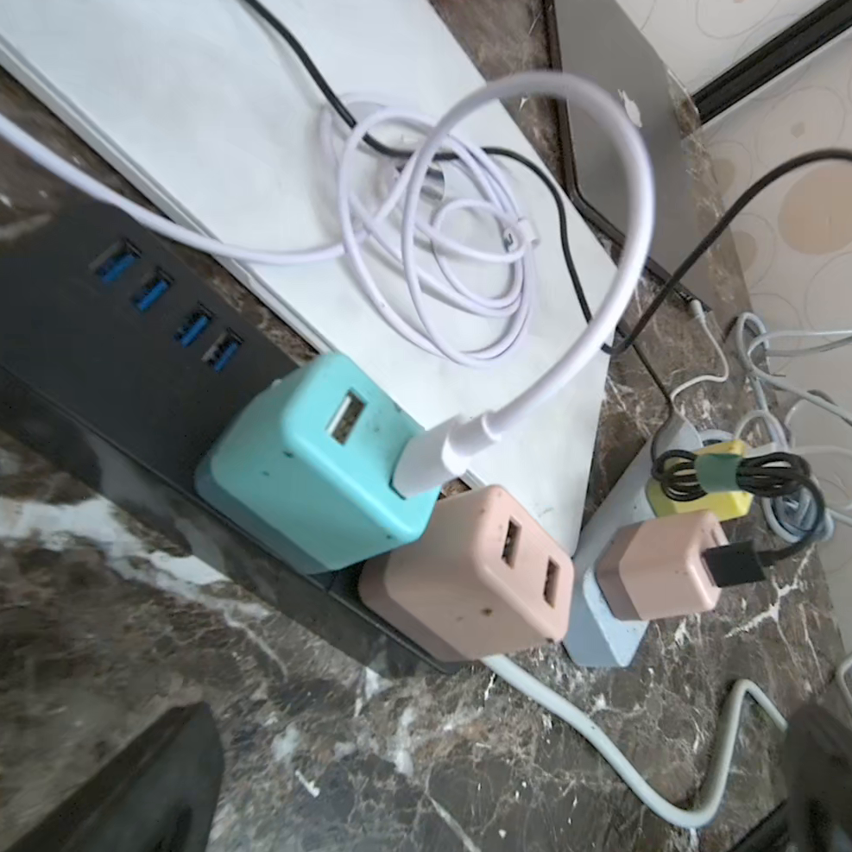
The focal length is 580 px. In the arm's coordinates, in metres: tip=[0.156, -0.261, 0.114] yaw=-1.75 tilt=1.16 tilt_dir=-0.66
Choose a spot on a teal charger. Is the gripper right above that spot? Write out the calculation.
Teal charger: at (302, 462)
Where the gripper would land: (219, 737)
Error right in the picture ≈ -0.026 m (as if seen from straight overhead; perspective puts the point's pixel right of the landing spot)
Error up in the picture ≈ 0.046 m
Picture right, in the arm's axes = (cos(yaw), sin(yaw)) = (cos(-1.75), sin(-1.75)) = (-0.178, -0.984)
Picture up, in the arm's axes = (-sin(yaw), cos(yaw)) = (0.984, -0.178)
Move = error right * picture right + error up * picture up = -0.026 * (-0.178, -0.984) + 0.046 * (0.984, -0.178) = (0.050, 0.017) m
Target = tip + move = (0.156, -0.261) + (0.050, 0.017) = (0.206, -0.244) m
Length of the move = sqrt(0.050^2 + 0.017^2) = 0.053 m
Lined up (within 0.02 m)? 0.053 >= 0.02, so no
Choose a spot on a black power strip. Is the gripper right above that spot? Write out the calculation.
Black power strip: at (117, 364)
Where the gripper would land: (219, 737)
Error right in the picture ≈ -0.053 m
Error up in the picture ≈ 0.074 m
Picture right, in the arm's axes = (cos(yaw), sin(yaw)) = (cos(-1.75), sin(-1.75)) = (-0.178, -0.984)
Picture up, in the arm's axes = (-sin(yaw), cos(yaw)) = (0.984, -0.178)
Move = error right * picture right + error up * picture up = -0.053 * (-0.178, -0.984) + 0.074 * (0.984, -0.178) = (0.082, 0.039) m
Target = tip + move = (0.156, -0.261) + (0.082, 0.039) = (0.238, -0.222) m
Length of the move = sqrt(0.082^2 + 0.039^2) = 0.091 m
Lined up (within 0.02 m)? 0.091 >= 0.02, so no
